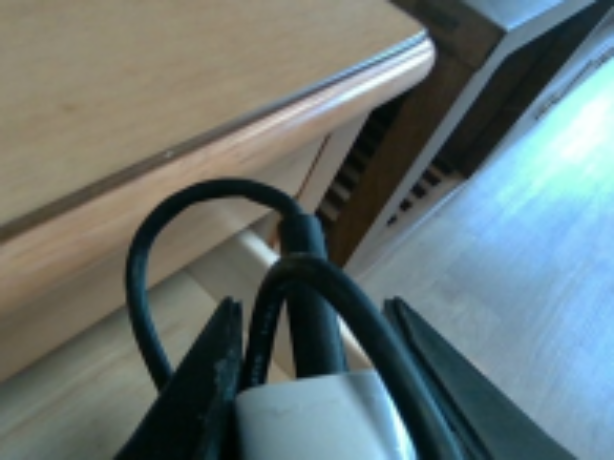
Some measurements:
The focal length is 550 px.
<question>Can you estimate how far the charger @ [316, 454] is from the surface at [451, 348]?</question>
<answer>27 mm.</answer>
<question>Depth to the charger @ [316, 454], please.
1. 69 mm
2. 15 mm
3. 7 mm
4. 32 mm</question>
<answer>1</answer>
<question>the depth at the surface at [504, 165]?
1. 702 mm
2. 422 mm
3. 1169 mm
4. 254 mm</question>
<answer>3</answer>
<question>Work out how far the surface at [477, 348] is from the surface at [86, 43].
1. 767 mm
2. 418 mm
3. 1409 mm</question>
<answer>1</answer>
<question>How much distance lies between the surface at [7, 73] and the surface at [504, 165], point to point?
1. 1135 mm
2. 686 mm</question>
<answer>1</answer>
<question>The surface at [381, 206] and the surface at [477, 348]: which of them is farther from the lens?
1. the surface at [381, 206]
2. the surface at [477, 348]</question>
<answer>2</answer>
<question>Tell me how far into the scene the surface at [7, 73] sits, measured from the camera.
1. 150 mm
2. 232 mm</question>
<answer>1</answer>
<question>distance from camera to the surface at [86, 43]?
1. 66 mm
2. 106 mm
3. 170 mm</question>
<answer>3</answer>
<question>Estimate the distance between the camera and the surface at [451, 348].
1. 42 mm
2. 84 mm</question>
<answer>2</answer>
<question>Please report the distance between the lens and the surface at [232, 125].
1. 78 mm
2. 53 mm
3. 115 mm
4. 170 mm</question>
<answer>4</answer>
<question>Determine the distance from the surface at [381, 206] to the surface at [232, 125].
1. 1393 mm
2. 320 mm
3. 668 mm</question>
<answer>2</answer>
